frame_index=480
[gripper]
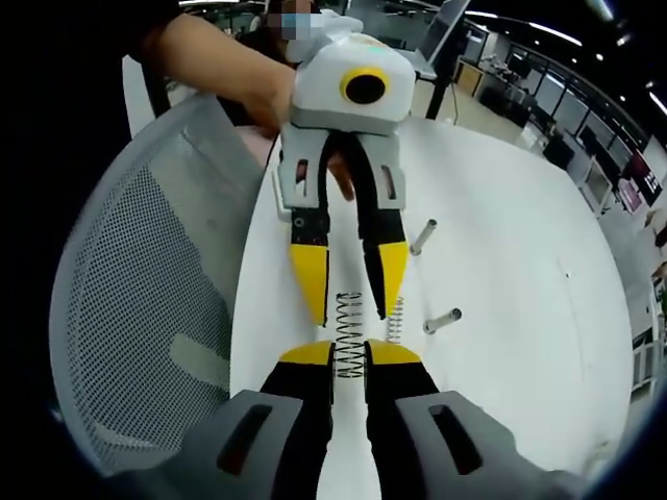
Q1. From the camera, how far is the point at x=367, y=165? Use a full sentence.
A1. From where the picture was taken, the point at x=367, y=165 is about 14.4 cm away.

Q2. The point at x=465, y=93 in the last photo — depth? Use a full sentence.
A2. Judging by eye, the point at x=465, y=93 in the last photo is 326.4 cm from the camera.

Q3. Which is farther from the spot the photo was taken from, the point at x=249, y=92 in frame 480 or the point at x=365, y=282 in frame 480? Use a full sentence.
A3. Ranking the point at x=249, y=92 in frame 480 and the point at x=365, y=282 in frame 480 by depth, the farther comes out as the point at x=365, y=282 in frame 480.

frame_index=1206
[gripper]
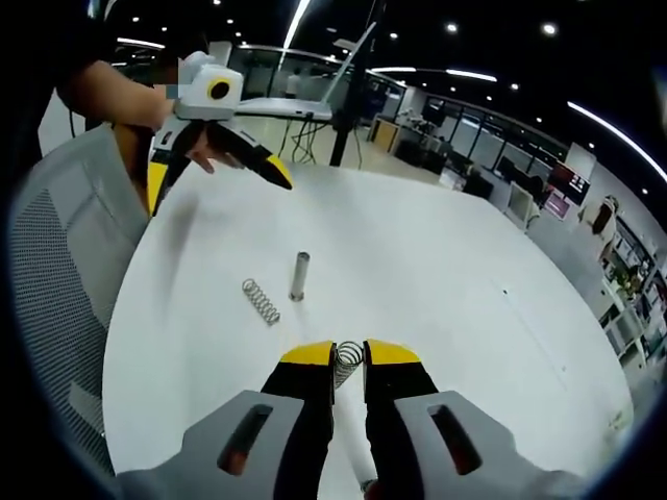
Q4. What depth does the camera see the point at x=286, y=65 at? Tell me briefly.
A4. The depth at the point at x=286, y=65 is 360.0 cm.

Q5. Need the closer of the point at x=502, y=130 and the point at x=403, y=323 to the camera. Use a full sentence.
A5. Of the point at x=502, y=130 and the point at x=403, y=323, the one in front from the camera's view is the point at x=403, y=323.

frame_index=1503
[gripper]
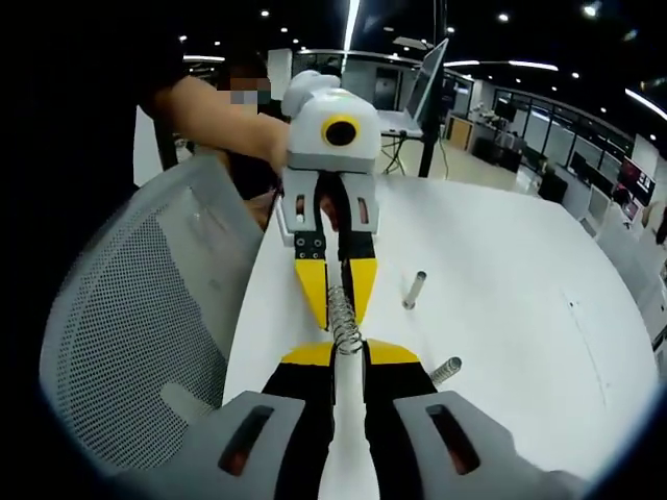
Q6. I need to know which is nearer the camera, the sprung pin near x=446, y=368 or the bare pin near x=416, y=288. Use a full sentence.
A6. Between the bare pin near x=416, y=288 and the sprung pin near x=446, y=368, the nearer to the camera turns out to be the sprung pin.

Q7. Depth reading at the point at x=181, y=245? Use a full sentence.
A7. The point at x=181, y=245 appears at a camera distance of 21.2 cm.

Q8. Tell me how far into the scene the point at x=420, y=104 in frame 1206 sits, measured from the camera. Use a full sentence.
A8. Looking through the camera, the point at x=420, y=104 in frame 1206 is about 491.6 cm away.

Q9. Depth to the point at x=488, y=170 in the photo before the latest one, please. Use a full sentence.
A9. The range from the camera to the point at x=488, y=170 in the photo before the latest one is 387.6 cm.

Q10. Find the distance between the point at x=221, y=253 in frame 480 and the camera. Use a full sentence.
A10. The point at x=221, y=253 in frame 480 is at a depth of 24.4 cm.

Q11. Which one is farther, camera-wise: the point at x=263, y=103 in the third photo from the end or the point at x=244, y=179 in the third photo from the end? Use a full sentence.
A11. Given the point at x=263, y=103 in the third photo from the end and the point at x=244, y=179 in the third photo from the end, the farther one from the lens is the point at x=244, y=179 in the third photo from the end.

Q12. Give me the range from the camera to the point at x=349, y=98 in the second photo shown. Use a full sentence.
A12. The depth of the point at x=349, y=98 in the second photo shown is 52.8 cm.

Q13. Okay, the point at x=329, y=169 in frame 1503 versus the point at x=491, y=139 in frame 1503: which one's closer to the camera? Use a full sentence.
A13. From the camera's viewpoint, the closer of the point at x=329, y=169 in frame 1503 and the point at x=491, y=139 in frame 1503 is the point at x=329, y=169 in frame 1503.

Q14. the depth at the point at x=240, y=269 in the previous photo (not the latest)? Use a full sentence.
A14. Measured from the camera, the point at x=240, y=269 in the previous photo (not the latest) is 23.0 cm away.

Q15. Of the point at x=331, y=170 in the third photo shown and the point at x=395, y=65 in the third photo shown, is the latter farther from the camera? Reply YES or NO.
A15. YES.

